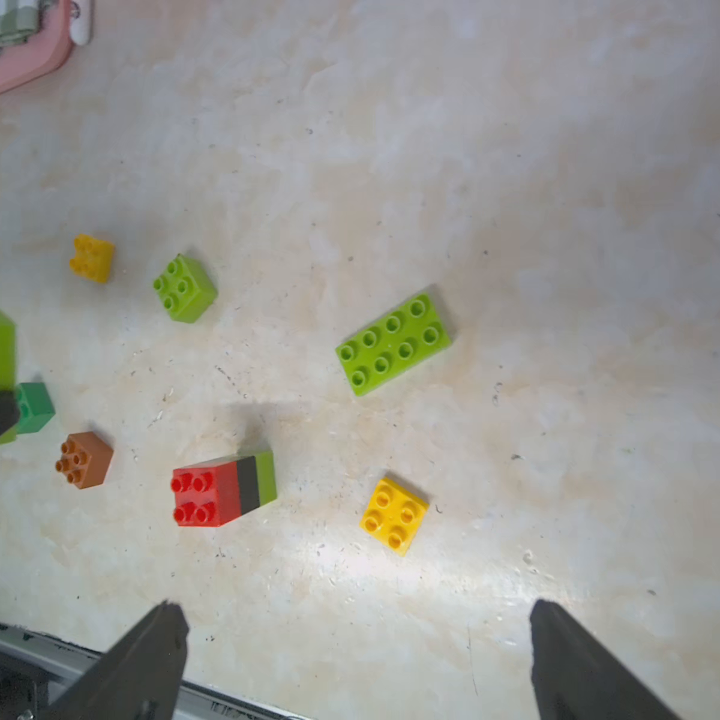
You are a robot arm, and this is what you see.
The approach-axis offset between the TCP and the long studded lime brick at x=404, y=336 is 15.5 cm.
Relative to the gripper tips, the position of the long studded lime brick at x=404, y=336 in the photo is higher.
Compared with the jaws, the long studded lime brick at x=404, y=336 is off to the right.
